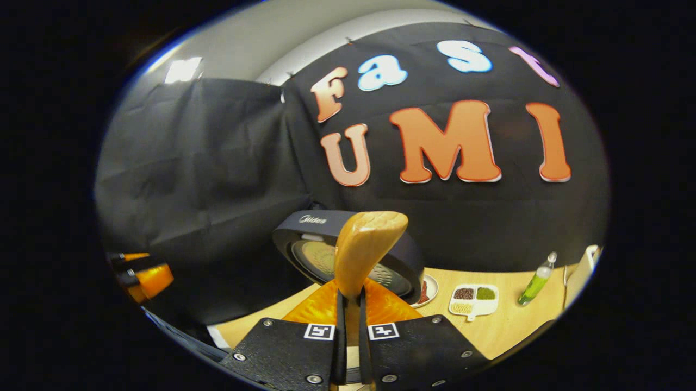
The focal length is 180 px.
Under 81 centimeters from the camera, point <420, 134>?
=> Yes
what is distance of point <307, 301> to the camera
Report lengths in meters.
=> Approximately 0.090 meters
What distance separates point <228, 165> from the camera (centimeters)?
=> Approximately 71.1 centimeters
